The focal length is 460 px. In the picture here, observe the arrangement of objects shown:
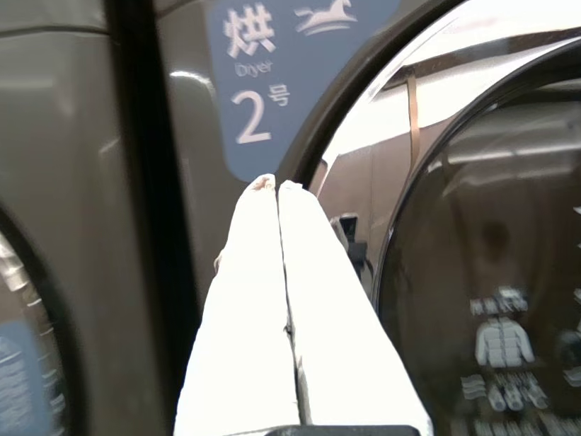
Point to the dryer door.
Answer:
[530, 249]

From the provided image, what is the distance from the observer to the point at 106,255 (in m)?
0.367

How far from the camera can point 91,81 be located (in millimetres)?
354

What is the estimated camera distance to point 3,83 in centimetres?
33.5

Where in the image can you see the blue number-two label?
(276, 72)

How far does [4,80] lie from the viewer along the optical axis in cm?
33.6

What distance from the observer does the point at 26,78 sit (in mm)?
339
